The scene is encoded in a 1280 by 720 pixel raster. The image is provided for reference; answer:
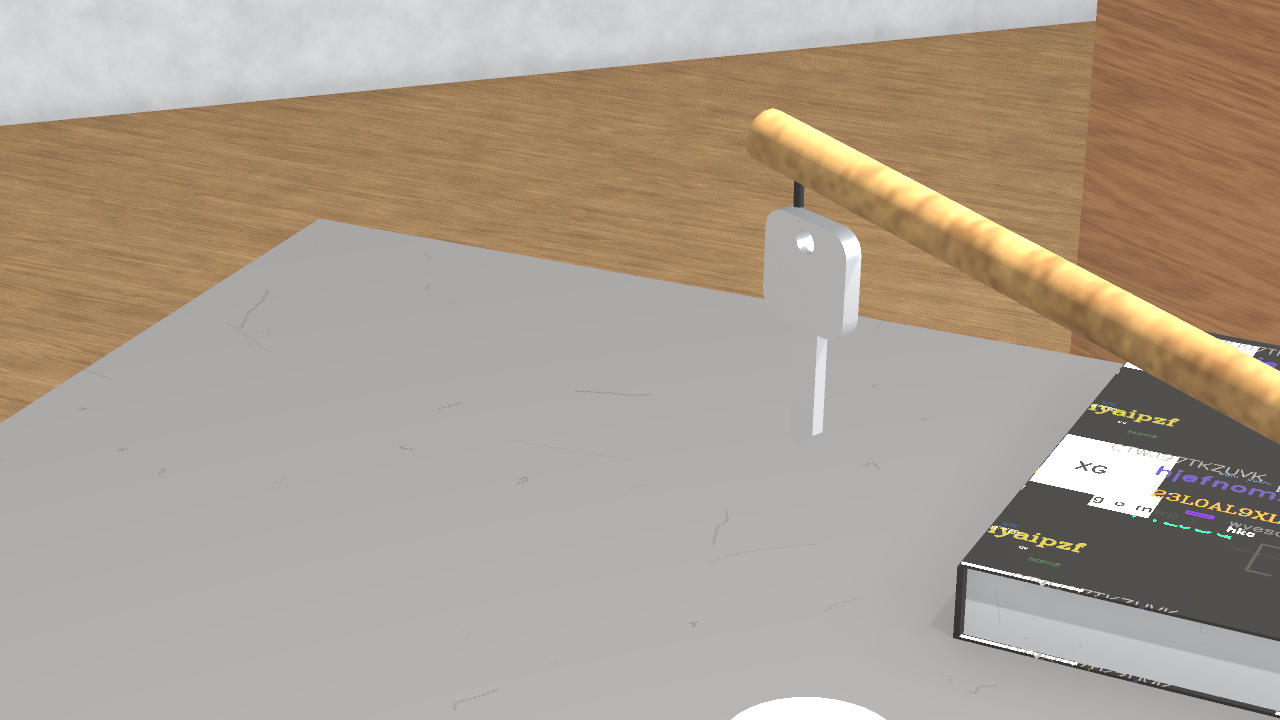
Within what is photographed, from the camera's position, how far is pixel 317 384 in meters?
0.95

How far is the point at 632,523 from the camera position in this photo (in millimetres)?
859

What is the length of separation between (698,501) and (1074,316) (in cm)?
49.5

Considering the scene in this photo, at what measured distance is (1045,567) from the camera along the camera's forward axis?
0.78m

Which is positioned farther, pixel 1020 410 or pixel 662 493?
pixel 1020 410

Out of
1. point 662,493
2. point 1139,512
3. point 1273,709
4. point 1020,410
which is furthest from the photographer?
point 1020,410

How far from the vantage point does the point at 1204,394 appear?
368 millimetres

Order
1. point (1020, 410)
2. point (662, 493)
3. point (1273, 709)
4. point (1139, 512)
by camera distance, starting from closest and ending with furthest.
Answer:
point (1273, 709) → point (1139, 512) → point (662, 493) → point (1020, 410)

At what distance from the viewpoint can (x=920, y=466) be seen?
0.90 meters

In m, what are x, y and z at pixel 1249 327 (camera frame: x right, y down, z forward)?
(0.523, -0.028, 2.322)

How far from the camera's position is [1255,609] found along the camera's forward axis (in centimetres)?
76.0

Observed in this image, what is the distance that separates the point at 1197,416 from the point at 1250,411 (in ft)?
1.71

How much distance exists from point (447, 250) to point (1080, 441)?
30.9 cm

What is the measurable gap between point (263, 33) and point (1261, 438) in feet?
10.29

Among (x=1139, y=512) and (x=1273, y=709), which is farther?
(x=1139, y=512)

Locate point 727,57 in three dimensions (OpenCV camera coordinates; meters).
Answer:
(0.133, -0.458, 4.102)

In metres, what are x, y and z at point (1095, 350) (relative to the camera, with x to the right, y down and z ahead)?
(0.418, -0.009, 2.482)

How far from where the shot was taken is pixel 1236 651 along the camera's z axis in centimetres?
75.5

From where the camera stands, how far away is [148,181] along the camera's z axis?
360.3 cm

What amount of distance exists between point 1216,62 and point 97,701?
5.520 ft

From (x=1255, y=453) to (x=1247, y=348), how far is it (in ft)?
0.27

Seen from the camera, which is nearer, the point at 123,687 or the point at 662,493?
the point at 123,687

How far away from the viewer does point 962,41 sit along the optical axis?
418.0cm
